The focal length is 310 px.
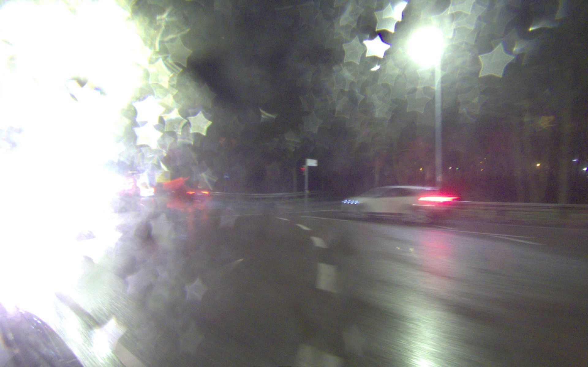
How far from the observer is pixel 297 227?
10836mm

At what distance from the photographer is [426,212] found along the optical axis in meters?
11.4

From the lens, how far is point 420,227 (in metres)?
11.1

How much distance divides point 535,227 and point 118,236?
14.6 m

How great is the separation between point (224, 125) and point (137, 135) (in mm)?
57644

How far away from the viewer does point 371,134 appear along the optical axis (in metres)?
21.9

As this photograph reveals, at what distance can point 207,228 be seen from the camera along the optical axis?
10.8 m

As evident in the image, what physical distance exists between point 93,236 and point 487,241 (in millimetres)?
11006

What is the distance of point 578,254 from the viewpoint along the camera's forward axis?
20.2ft

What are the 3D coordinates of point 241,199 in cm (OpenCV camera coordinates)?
(-459, 161, 2898)

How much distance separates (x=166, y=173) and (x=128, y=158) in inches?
1880

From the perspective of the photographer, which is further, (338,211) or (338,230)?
(338,211)

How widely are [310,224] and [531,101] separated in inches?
428

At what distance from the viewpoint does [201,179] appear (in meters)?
47.7

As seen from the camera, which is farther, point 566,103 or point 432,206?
point 566,103

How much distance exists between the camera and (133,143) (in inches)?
526

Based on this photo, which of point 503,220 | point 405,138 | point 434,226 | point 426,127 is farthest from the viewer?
point 426,127

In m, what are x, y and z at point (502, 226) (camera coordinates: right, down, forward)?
(8.25, 1.64, 11.82)

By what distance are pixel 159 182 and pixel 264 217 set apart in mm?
48749

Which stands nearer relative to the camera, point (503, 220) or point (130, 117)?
point (503, 220)

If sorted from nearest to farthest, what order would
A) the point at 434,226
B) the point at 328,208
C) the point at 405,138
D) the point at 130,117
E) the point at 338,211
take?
the point at 434,226 < the point at 130,117 < the point at 338,211 < the point at 328,208 < the point at 405,138

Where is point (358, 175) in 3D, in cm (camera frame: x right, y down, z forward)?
(911, -94, 4026)

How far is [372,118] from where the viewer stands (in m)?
21.3
